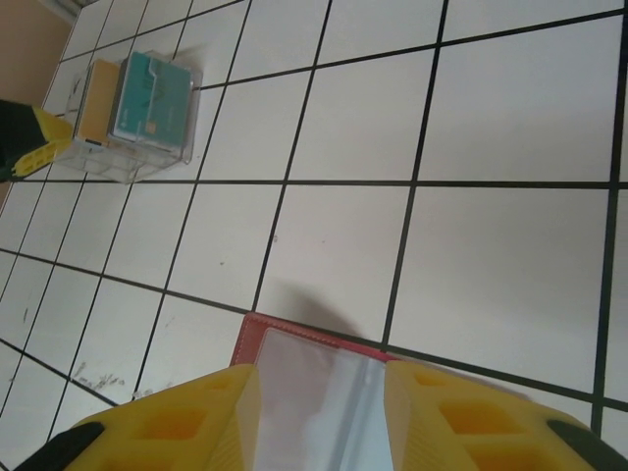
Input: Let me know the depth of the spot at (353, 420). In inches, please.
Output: about 8.3 in
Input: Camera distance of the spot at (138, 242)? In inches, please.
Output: about 14.4 in
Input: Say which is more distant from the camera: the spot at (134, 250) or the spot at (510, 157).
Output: the spot at (134, 250)
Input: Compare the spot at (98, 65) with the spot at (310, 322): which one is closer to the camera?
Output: the spot at (310, 322)
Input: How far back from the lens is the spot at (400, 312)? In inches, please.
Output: about 8.7 in
